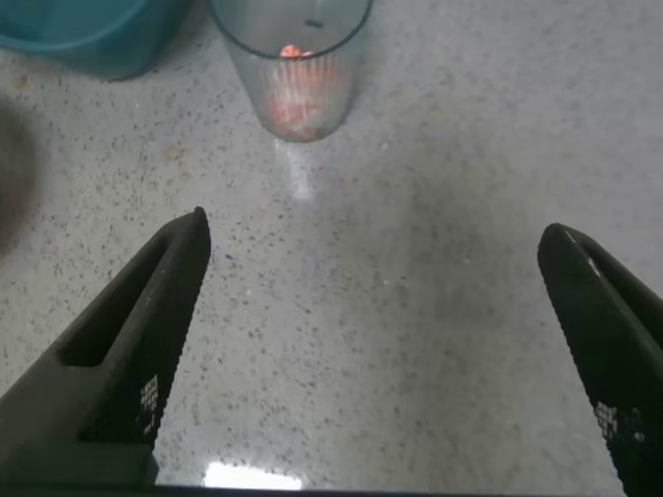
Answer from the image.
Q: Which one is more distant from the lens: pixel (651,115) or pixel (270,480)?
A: pixel (651,115)
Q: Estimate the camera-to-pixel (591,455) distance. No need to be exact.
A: 28 cm
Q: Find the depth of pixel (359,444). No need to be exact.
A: 28 cm
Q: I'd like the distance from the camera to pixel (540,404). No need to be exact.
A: 29 cm
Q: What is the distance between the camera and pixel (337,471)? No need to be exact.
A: 28 cm
